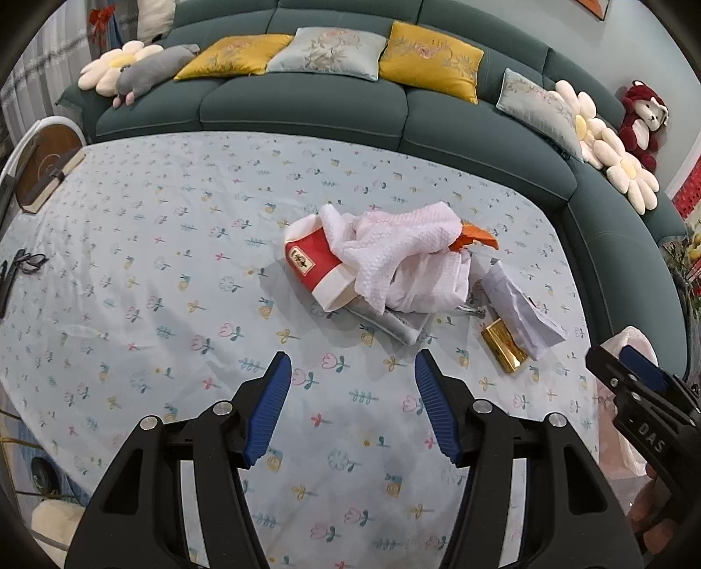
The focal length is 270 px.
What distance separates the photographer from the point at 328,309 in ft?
0.722

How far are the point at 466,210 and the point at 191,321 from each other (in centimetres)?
37.4

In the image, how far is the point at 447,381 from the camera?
0.093m

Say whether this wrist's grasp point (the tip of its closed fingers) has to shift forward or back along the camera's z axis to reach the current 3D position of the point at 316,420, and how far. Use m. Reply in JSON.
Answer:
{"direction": "forward", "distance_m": 0.062}

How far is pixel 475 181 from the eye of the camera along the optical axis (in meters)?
0.409

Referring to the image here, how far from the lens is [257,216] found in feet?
0.983

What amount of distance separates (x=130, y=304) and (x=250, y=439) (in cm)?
25.4

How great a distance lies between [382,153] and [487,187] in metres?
0.193

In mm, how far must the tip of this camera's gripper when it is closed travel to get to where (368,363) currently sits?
101

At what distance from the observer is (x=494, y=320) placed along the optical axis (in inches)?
10.36

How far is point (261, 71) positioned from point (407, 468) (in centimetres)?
114.3

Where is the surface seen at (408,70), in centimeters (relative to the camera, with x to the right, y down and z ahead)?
(21.3, -80.7, 76.3)

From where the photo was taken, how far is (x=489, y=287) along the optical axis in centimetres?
25.9

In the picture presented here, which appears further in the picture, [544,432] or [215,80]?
[215,80]

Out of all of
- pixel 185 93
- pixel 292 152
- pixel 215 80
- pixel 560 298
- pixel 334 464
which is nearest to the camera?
pixel 334 464

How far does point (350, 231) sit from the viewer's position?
235 mm

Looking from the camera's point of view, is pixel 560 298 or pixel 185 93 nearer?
pixel 560 298

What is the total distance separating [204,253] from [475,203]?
380 mm

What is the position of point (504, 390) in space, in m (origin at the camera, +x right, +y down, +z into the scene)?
(0.152, 0.105, 0.222)

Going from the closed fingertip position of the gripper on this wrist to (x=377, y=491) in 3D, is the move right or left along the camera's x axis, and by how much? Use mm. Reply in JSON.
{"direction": "right", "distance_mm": 21}

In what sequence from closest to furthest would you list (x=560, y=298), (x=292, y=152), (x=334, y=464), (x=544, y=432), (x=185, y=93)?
(x=544, y=432), (x=334, y=464), (x=560, y=298), (x=292, y=152), (x=185, y=93)

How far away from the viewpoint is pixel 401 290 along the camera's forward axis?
0.796 feet

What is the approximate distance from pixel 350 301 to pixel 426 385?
0.128 meters

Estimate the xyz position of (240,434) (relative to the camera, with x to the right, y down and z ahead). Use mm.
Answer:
(-34, 46, 68)

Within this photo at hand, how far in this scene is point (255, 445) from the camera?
0.224 feet

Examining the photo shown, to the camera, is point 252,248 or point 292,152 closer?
point 252,248

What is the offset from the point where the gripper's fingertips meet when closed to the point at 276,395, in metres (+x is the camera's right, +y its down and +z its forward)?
(-0.030, 0.010, -0.032)
